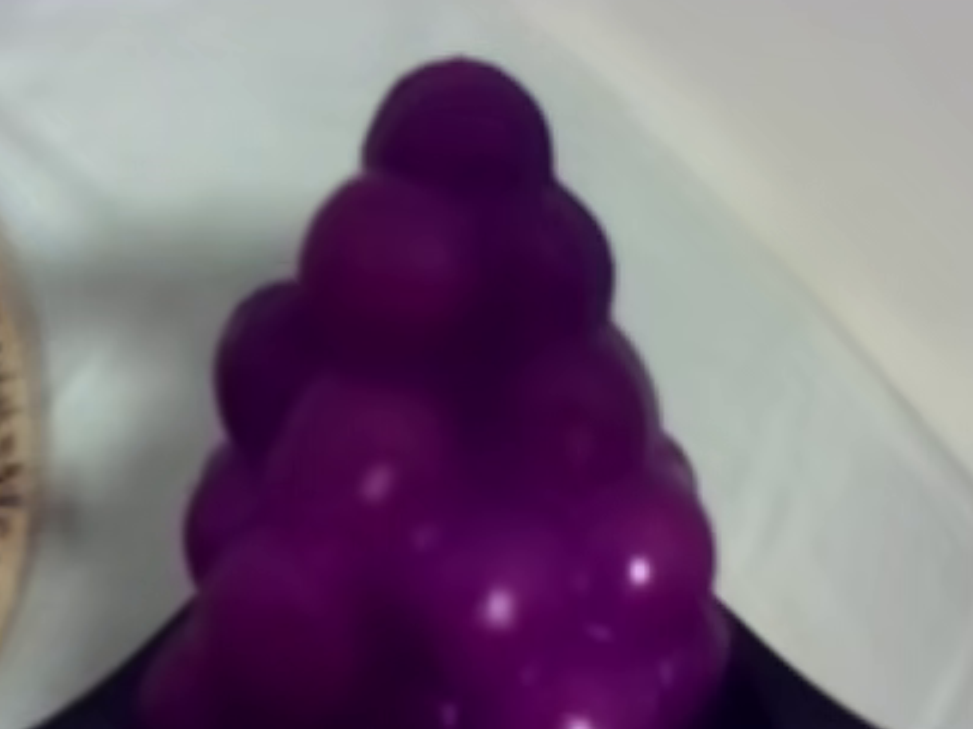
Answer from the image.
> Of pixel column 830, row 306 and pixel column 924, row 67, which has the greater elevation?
pixel column 924, row 67
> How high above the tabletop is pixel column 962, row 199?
0.103 metres
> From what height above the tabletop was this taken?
0.367 metres
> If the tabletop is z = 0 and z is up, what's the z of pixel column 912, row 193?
0.084 metres
